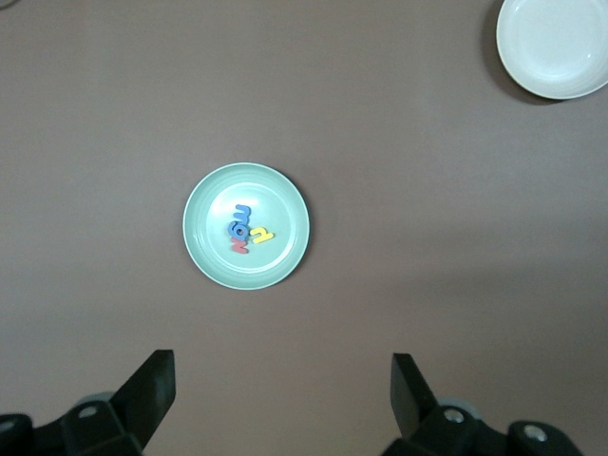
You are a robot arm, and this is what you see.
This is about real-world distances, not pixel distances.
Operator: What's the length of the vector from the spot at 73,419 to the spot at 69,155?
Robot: Roughly 25 inches.
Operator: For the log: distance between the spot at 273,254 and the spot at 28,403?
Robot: Roughly 20 inches.
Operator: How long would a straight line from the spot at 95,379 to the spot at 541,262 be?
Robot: Roughly 30 inches.
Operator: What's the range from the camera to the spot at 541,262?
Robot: Roughly 23 inches.
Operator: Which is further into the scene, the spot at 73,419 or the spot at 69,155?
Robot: The spot at 69,155.
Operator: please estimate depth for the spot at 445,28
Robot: Roughly 22 inches.
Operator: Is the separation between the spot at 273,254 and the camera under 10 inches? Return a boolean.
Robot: False
